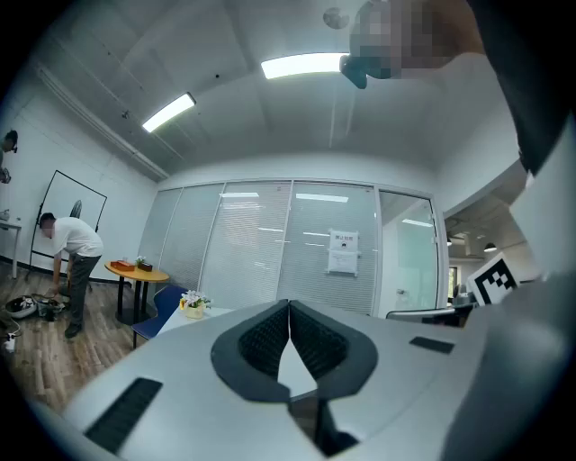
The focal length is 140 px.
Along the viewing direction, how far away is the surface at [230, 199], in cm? 189.8 cm
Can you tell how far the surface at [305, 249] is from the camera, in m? 1.488 m
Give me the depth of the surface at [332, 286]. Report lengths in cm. 132.8 cm
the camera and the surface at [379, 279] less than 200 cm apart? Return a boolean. True
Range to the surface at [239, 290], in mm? 1518 mm
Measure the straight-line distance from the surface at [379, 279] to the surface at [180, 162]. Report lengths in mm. 4435 mm
